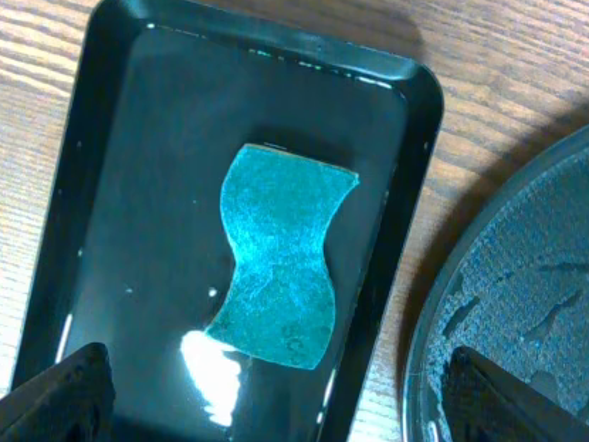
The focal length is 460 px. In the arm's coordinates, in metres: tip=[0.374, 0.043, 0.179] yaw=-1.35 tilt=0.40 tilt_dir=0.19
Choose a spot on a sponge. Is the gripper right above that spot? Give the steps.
Sponge: pixel (278, 270)
Where the gripper would land: (273, 250)
Offset right in the image ≈ 0.003 m
Offset up in the image ≈ -0.012 m
Image right, in the arm's axes = (cos(yaw), sin(yaw)) = (cos(-1.35), sin(-1.35)) = (0.219, -0.976)
Image up, in the arm's axes = (-sin(yaw), cos(yaw)) = (0.976, 0.219)
Move = offset right * image right + offset up * image up = 0.003 * (0.219, -0.976) + (-0.012) * (0.976, 0.219) = (-0.011, -0.006) m
Goal = tip + move = (0.374, 0.043) + (-0.011, -0.006) = (0.363, 0.037) m
Distance to move = sqrt((-0.011)^2 + (-0.006)^2) = 0.013 m
Lined up (within 0.02 m)? 0.013 < 0.02, so yes
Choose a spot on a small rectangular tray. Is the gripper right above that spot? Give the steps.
Small rectangular tray: pixel (92, 206)
Where the gripper would land: (273, 250)
Offset right in the image ≈ -0.110 m
Offset up in the image ≈ 0.022 m
Image right, in the arm's axes = (cos(yaw), sin(yaw)) = (cos(-1.35), sin(-1.35)) = (0.219, -0.976)
Image up, in the arm's axes = (-sin(yaw), cos(yaw)) = (0.976, 0.219)
Move = offset right * image right + offset up * image up = -0.110 * (0.219, -0.976) + 0.022 * (0.976, 0.219) = (-0.003, 0.112) m
Goal = tip + move = (0.374, 0.043) + (-0.003, 0.112) = (0.371, 0.155) m
Distance to move = sqrt((-0.003)^2 + 0.112^2) = 0.112 m
Lined up (within 0.02 m)? 0.112 >= 0.02, so no
